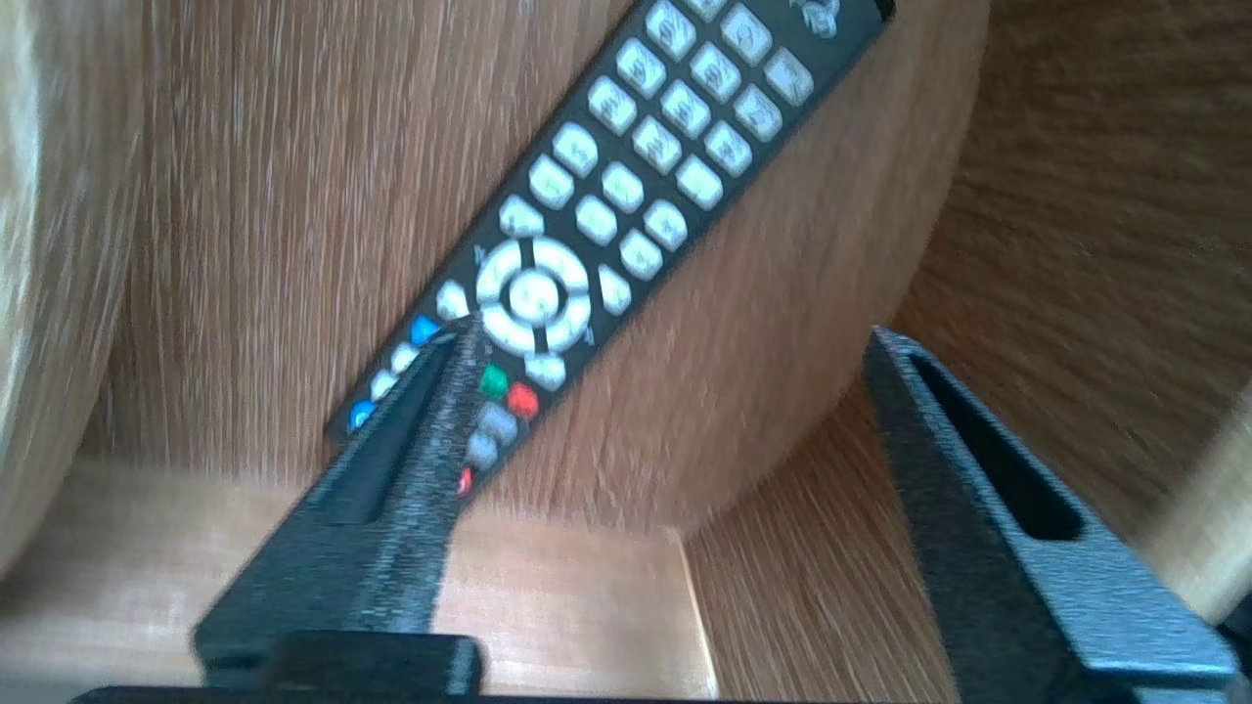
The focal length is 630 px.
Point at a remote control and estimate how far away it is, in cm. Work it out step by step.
Location: (710, 74)
Edges: (528, 148), (670, 270)
Size in the image = sqrt((670 - 528)^2 + (270 - 148)^2) = 187 px
Real size: about 4.7 cm
Depth = focal length * real size / size in the image = 630 * 4.7 / 187 = 15.8 cm
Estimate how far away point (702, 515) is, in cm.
22.4
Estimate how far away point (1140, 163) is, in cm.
12.6
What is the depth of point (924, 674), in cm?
13.5
